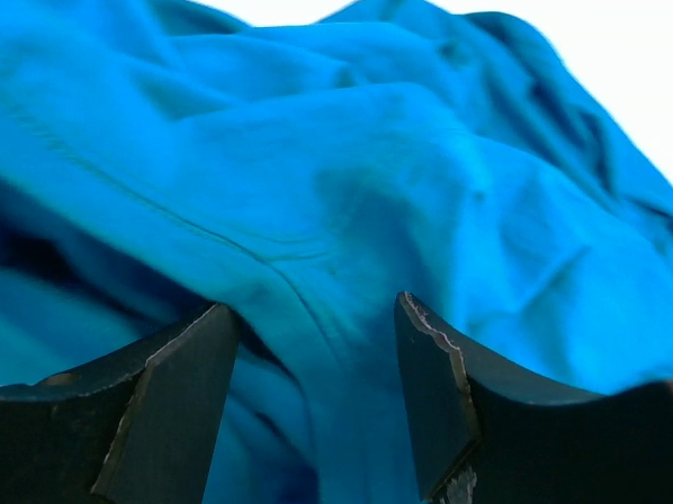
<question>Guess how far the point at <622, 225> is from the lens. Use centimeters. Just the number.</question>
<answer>21.3</answer>
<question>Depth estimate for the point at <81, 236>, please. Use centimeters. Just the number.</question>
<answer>12.5</answer>
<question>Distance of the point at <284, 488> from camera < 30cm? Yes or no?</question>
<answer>yes</answer>
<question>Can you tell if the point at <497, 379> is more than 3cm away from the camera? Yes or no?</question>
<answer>yes</answer>
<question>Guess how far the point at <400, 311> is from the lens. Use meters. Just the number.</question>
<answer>0.131</answer>
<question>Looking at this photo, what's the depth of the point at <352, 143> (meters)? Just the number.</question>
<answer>0.160</answer>
